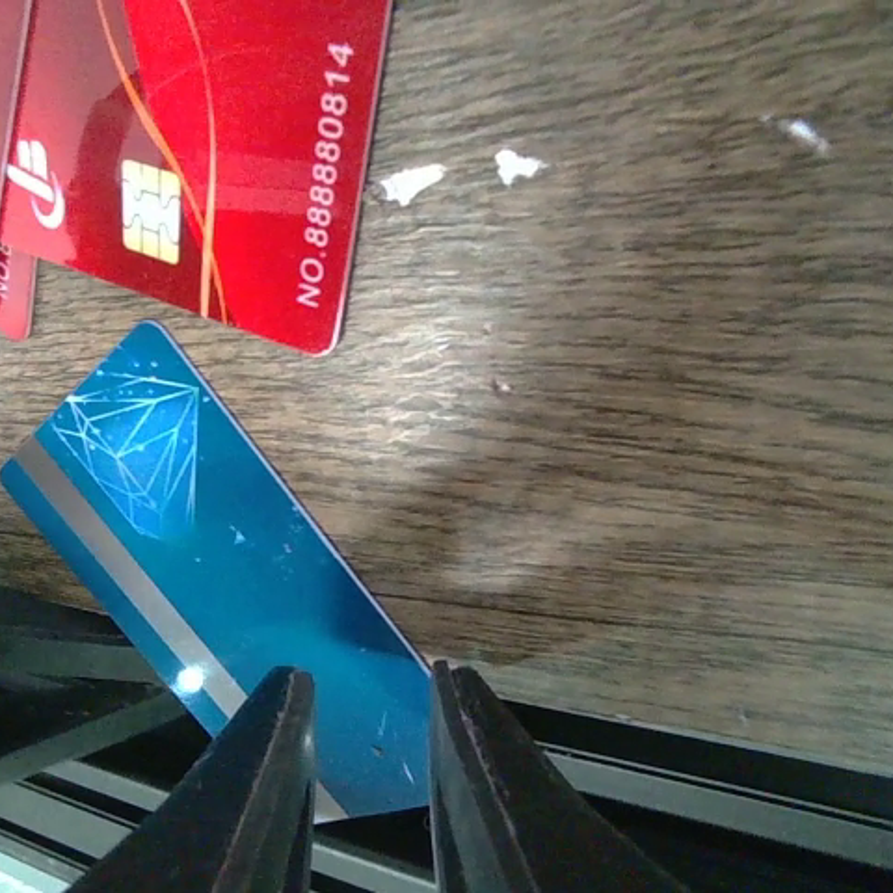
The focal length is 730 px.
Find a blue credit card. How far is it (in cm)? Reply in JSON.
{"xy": [142, 479], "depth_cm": 11.2}
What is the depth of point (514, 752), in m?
0.068
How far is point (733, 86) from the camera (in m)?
0.058
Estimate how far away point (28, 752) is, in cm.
15.0
